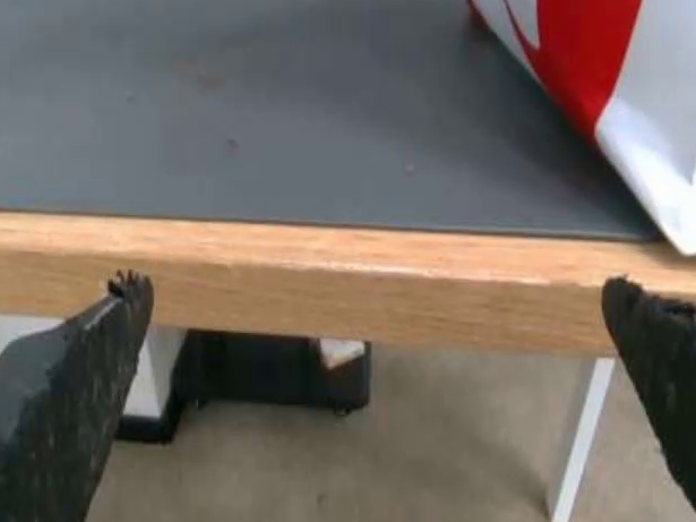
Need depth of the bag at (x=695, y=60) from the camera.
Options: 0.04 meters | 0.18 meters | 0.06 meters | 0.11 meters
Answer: 0.18 meters
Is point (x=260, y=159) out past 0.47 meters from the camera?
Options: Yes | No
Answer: No
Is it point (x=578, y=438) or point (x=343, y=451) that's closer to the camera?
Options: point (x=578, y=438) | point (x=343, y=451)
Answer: point (x=578, y=438)
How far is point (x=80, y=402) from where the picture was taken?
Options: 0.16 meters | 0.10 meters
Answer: 0.10 meters
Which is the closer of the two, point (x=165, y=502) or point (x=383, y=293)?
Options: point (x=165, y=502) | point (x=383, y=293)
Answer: point (x=383, y=293)
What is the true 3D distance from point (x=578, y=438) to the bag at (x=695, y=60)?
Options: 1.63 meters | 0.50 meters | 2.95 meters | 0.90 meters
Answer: 0.90 meters
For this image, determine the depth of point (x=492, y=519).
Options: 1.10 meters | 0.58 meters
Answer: 1.10 meters
